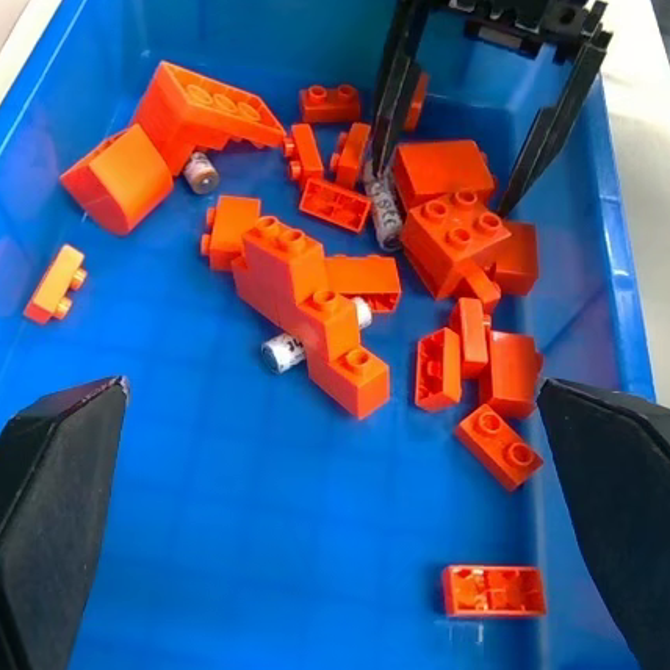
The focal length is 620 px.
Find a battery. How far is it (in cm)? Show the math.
Location: (201, 174)
Endpoints: (190, 157), (211, 192)
Apparent span = sqrt((211 - 190)**2 + (192 - 157)**2) = 41 px
Physical span ~ 1.7 cm
Distance = focal length * physical span / apparent span = 620 * 1.7 / 41 = 25.7 cm
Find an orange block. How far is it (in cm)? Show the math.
Location: (66, 273)
Endpoints: (39, 322), (79, 252)
Apparent span = sqrt((79 - 39)**2 + (322 - 252)**2) = 81 px
Physical span ~ 3.1 cm
Distance = focal length * physical span / apparent span = 620 * 3.1 / 81 = 23.7 cm
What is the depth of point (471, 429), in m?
0.218
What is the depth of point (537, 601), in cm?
19.0
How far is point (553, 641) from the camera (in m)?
0.183
